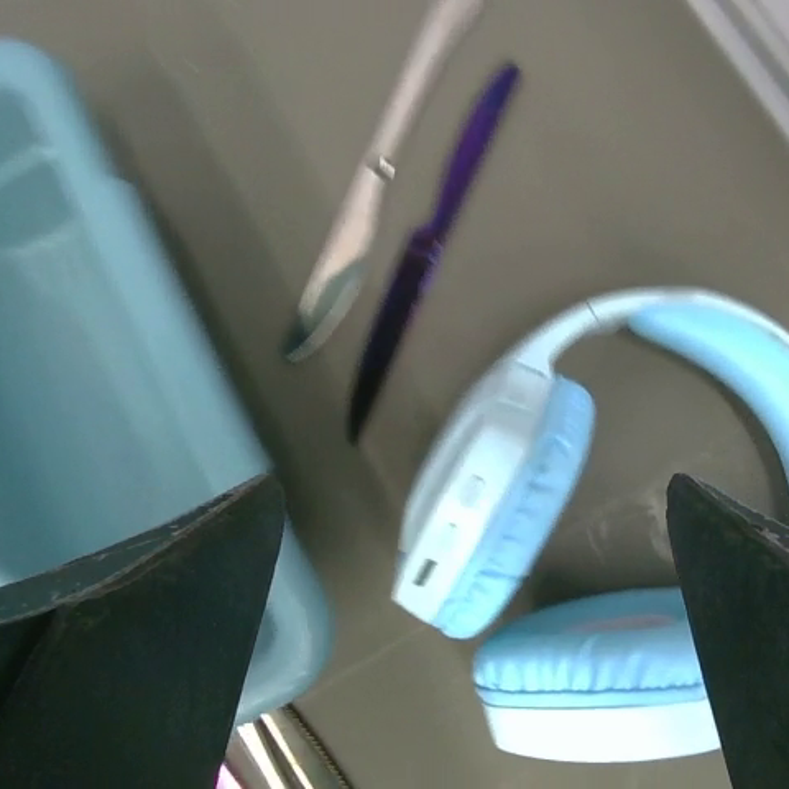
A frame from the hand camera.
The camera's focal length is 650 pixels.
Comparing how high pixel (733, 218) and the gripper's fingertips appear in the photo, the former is higher.
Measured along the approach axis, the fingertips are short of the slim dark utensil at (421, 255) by 197 millimetres.
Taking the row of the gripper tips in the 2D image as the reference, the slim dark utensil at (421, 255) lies above it.
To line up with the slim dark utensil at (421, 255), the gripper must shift left.
